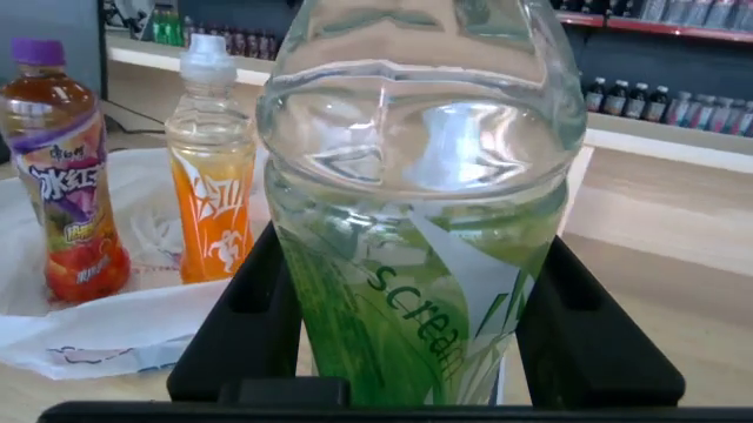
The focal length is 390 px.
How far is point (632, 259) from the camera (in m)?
0.51
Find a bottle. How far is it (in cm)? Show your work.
Location: (210, 142)
Opposite edges: (171, 161), (254, 152)
Apparent size = sqrt((254 - 171)**2 + (161 - 152)**2) = 83 px
Physical size ~ 6.2 cm
Distance from the camera = focal length * physical size / apparent size = 390 * 6.2 / 83 = 29.1 cm
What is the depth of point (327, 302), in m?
0.08
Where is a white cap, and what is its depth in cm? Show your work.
Location: (207, 64)
Opposite edges: (208, 35), (208, 82)
Apparent size = 82 - 35 = 47 px
Physical size ~ 3.4 cm
Distance from the camera = focal length * physical size / apparent size = 390 * 3.4 / 47 = 28.2 cm
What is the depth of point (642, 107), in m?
1.60
